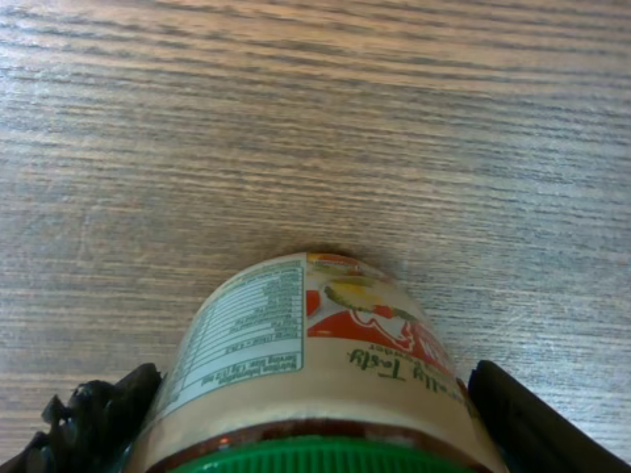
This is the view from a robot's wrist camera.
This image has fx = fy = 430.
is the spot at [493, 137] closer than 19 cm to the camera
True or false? True
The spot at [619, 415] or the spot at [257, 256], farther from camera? It's the spot at [619, 415].
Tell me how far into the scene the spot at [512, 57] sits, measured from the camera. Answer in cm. About 10.2 cm.
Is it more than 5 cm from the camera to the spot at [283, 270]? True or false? True
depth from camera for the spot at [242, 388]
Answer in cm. It's roughly 6.5 cm from the lens.
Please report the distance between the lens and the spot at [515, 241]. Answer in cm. I'd say 11.7 cm.
